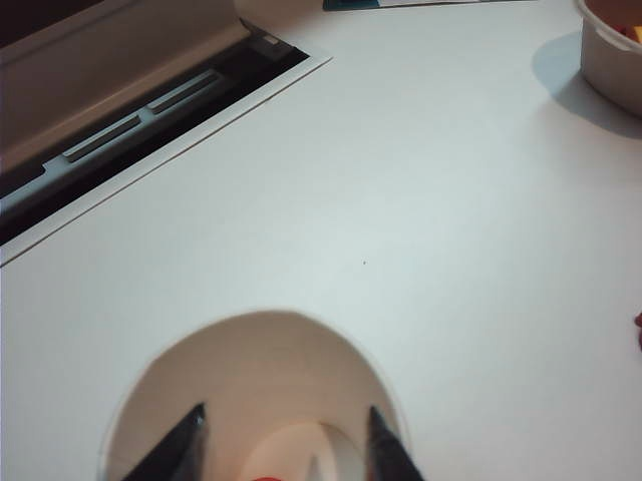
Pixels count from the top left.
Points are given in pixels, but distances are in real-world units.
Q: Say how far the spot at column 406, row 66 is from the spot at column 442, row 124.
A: 68 millimeters.
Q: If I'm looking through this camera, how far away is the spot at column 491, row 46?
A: 333 millimeters.
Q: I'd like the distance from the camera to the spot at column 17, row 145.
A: 321 millimeters.
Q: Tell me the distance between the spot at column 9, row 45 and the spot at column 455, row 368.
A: 363 millimeters.
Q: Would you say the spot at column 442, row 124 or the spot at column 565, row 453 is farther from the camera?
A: The spot at column 442, row 124.
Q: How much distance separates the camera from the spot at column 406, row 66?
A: 330 millimeters.
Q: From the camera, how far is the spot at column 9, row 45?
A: 321 millimeters.
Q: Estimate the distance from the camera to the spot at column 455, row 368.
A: 199 millimeters.
